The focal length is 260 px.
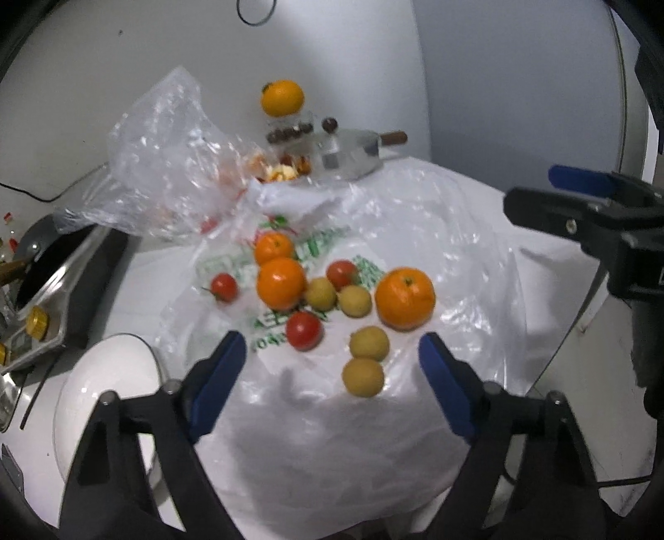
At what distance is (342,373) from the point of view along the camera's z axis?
145mm

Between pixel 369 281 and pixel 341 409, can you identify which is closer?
pixel 341 409

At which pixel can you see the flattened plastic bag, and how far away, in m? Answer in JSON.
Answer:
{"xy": [436, 249], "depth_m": 0.232}

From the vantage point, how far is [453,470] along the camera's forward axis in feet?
0.314

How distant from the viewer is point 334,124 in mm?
386

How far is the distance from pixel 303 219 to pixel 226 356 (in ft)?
0.641

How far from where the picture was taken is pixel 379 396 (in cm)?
14.6

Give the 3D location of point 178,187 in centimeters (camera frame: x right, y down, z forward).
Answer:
(-21.9, -11.7, 30.5)

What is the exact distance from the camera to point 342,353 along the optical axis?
0.176 meters

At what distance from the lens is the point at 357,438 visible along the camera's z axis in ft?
0.415

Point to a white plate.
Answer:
(104, 382)

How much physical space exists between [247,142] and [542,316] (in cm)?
53.1

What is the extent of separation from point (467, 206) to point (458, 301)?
104 millimetres

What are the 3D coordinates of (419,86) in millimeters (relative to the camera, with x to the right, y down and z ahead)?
(305, -623, 669)

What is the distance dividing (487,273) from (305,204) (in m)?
0.191

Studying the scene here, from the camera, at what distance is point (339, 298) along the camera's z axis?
212mm

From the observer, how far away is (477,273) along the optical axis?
197 millimetres

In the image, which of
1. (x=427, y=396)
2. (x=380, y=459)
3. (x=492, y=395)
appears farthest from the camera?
(x=427, y=396)
